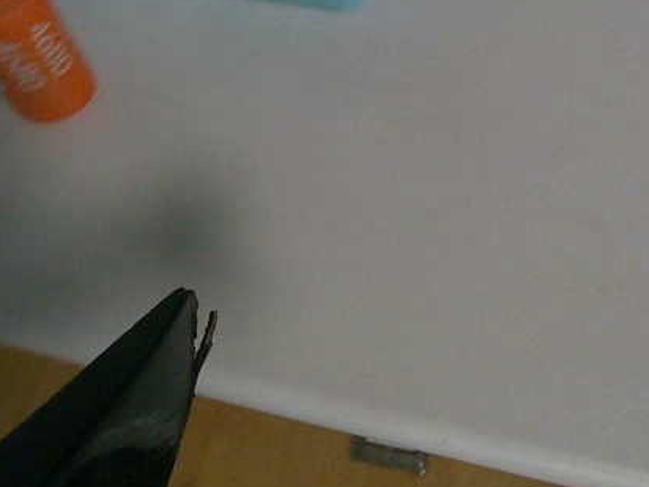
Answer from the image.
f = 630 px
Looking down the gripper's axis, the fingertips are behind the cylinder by 198mm.
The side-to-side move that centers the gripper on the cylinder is 174mm to the left.
